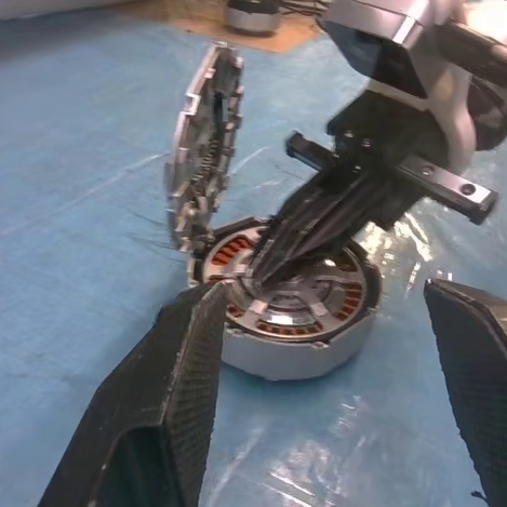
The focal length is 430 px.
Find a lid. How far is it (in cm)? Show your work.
Position in the image: (208, 123)
Edge pixels: (181, 250), (224, 43)
Size in pixels = √((224 - 181)² + (250 - 43)²) = 211 px
Actual size ≈ 8.7 cm
Depth = focal length × actual size / size in pixels = 430 × 8.7 / 211 = 17.7 cm
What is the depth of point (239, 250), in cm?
21.8
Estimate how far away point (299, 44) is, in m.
0.650
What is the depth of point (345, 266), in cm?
21.6
